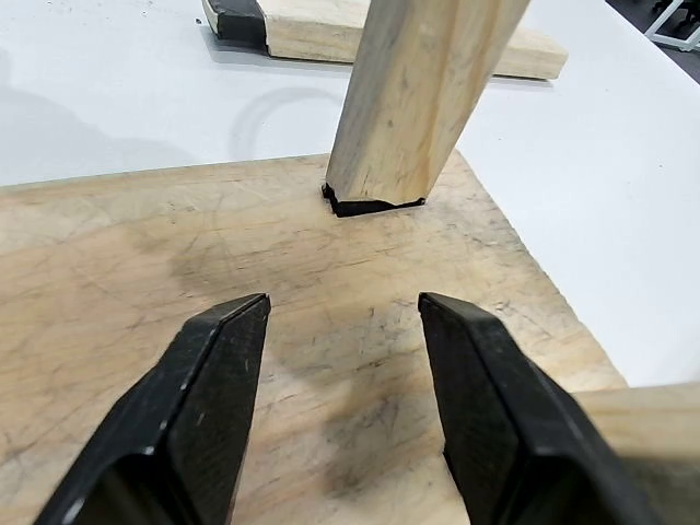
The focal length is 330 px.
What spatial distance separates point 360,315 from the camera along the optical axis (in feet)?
0.388

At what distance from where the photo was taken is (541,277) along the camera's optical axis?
14.4 cm

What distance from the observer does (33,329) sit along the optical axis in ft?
0.311

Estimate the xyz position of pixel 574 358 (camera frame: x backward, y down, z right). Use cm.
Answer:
(-12.8, 2.9, 8.8)

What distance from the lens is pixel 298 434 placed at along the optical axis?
0.314ft

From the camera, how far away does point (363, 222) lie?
139mm

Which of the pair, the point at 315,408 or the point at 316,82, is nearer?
the point at 315,408

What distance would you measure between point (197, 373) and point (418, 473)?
2.80 inches

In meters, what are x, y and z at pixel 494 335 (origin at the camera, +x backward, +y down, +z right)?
(-0.069, 0.011, 0.031)

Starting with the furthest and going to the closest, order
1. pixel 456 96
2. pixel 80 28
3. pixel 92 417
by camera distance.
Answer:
1. pixel 80 28
2. pixel 456 96
3. pixel 92 417

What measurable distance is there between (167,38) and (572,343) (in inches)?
9.85

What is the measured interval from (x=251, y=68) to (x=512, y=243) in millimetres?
167

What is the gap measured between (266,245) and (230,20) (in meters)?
0.135

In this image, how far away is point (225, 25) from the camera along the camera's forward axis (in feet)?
0.572

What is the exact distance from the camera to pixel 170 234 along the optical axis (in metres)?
0.119

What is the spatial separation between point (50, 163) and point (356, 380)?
0.142 meters

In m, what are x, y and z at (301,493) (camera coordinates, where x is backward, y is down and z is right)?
(-0.089, 0.057, -0.012)

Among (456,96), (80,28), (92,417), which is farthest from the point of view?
(80,28)

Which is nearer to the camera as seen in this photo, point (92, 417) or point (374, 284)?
point (92, 417)

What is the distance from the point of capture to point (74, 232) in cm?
11.2

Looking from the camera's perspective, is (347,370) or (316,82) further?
(316,82)

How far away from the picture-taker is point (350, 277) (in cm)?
12.5

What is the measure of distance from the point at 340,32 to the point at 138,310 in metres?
0.183
